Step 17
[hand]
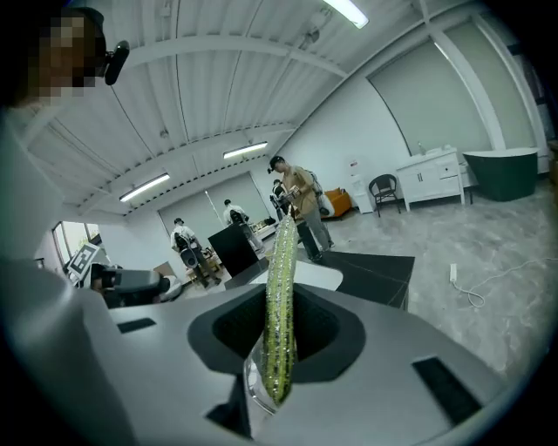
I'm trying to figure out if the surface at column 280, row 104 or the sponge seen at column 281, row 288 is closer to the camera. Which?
the sponge seen at column 281, row 288
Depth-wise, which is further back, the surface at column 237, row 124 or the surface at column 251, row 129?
the surface at column 251, row 129
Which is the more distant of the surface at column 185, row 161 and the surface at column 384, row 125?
the surface at column 185, row 161
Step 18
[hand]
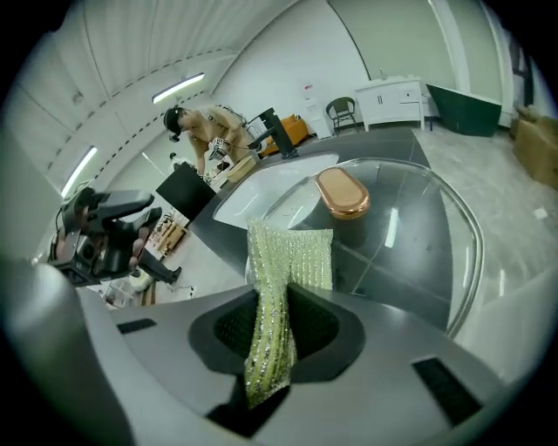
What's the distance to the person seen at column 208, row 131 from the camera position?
98 cm
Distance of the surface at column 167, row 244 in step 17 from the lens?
353 cm
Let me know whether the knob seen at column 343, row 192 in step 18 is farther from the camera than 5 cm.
yes
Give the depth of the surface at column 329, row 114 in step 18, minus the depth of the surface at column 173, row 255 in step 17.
-153 cm
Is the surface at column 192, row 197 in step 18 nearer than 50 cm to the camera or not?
no
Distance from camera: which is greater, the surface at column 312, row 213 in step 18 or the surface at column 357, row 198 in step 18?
the surface at column 312, row 213 in step 18
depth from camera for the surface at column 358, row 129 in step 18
201 cm
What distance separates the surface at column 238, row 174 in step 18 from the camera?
59 cm
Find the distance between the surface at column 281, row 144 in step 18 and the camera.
44 cm
